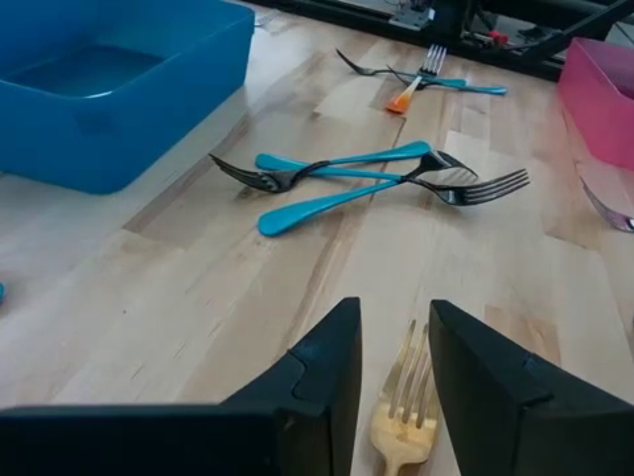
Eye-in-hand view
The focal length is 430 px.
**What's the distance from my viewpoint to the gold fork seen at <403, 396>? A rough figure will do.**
Approximately 8in

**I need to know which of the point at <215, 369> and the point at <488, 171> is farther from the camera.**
The point at <488, 171>

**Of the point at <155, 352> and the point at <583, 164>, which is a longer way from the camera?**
The point at <583, 164>

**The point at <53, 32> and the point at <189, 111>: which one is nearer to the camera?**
The point at <189, 111>

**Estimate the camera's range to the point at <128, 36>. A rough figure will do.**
Approximately 18in

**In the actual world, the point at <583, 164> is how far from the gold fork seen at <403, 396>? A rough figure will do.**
Approximately 14in

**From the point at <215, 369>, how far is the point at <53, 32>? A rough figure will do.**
Approximately 16in

